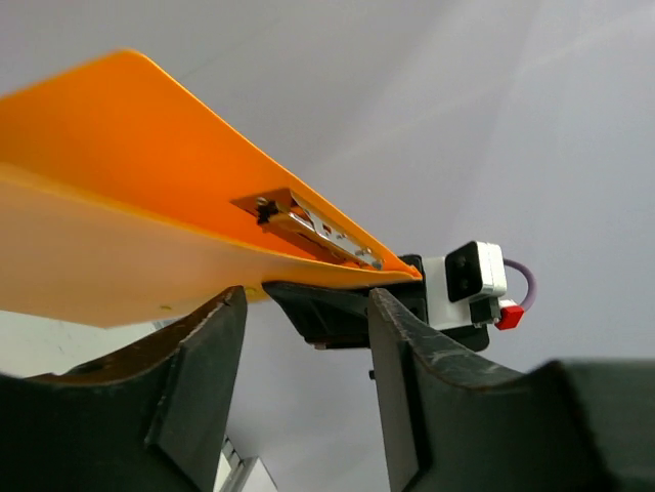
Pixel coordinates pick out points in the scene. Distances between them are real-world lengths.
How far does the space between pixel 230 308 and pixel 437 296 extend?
0.224m

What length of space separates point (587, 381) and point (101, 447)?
0.063m

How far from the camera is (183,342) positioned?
91mm

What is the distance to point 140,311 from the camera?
1.096 feet

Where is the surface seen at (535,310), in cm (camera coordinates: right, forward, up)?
(36.4, 67.2, -10.1)

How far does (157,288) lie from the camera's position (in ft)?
0.890

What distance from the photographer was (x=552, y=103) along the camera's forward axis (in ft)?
1.965

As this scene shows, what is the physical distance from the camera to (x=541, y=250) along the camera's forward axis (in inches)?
25.53

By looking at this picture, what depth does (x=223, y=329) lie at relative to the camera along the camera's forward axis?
0.121m

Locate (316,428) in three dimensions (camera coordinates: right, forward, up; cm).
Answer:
(-0.6, 83.1, -37.1)

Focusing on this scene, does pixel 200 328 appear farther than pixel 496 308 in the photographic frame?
No

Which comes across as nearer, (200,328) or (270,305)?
(200,328)

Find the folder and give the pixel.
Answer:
[124,205]

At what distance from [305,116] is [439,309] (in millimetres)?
471

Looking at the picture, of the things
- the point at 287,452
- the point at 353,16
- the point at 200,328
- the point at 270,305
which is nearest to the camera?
the point at 200,328

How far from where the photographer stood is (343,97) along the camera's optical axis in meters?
0.663

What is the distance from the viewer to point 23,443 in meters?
0.045

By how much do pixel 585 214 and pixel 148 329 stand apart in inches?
30.16
